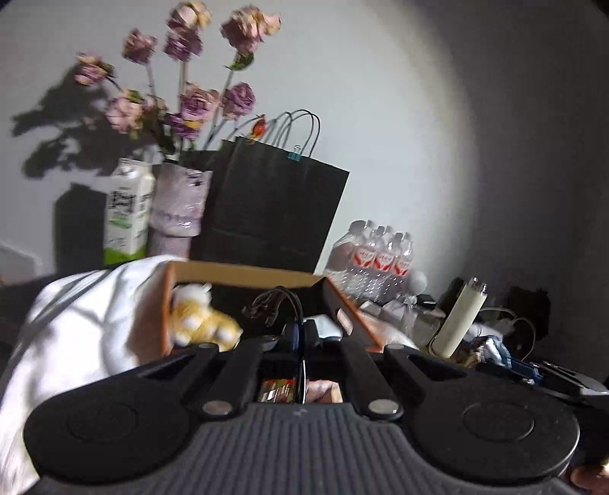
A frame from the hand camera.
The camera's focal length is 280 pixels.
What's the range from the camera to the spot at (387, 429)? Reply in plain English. The distance between the lens and the spot at (387, 429) is 51 millimeters.
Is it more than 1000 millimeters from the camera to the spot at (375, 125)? no
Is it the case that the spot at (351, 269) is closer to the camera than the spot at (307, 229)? no
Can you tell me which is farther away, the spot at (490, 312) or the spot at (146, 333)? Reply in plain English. Of the pair the spot at (490, 312) and the spot at (146, 333), the one farther out is the spot at (490, 312).
